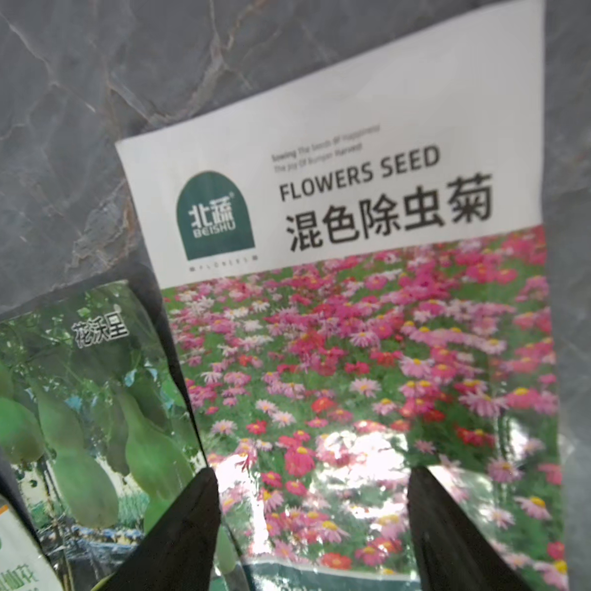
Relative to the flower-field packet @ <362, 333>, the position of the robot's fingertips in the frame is lower.
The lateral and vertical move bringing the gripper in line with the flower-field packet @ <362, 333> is 1.3 cm to the right and 3.5 cm up.
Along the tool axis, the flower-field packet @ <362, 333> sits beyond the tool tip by 2.0 cm.
